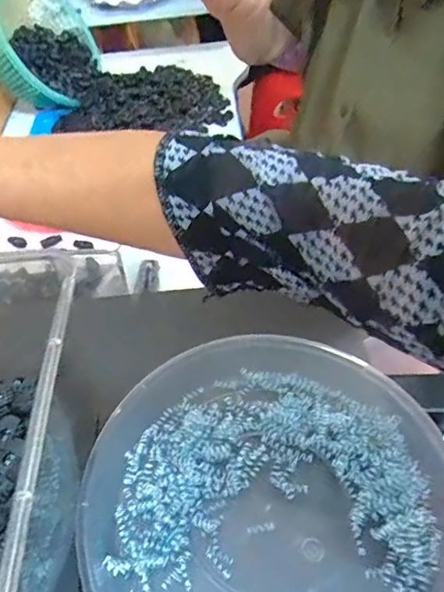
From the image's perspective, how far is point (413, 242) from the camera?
0.628ft

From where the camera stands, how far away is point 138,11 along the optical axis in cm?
106.8

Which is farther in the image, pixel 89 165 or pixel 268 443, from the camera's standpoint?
pixel 268 443

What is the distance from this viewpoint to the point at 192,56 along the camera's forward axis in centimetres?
98.1

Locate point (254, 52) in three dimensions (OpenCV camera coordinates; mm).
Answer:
(58, -432, 847)

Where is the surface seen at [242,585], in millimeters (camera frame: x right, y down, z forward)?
(12, 178, 291)

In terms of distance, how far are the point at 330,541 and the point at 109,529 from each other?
0.473ft

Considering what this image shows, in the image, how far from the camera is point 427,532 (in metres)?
0.297

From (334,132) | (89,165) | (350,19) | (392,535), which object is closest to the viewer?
(89,165)

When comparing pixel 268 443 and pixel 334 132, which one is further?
pixel 334 132

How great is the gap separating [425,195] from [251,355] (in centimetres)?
20.8

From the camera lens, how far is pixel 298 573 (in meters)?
0.295

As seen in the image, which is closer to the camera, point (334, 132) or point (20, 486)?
point (20, 486)

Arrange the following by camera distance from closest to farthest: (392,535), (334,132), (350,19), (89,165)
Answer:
(89,165) → (392,535) → (350,19) → (334,132)

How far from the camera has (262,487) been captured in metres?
0.326

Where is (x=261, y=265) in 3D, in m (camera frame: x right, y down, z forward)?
(0.019, -0.015, 0.233)

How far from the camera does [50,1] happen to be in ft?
3.018

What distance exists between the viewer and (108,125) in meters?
0.847

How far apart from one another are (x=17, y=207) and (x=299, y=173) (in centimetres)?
15.2

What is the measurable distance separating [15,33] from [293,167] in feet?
2.949

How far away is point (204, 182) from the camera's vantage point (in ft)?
0.743

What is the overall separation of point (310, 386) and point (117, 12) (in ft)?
3.446

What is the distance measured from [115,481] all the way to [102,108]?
29.19 inches
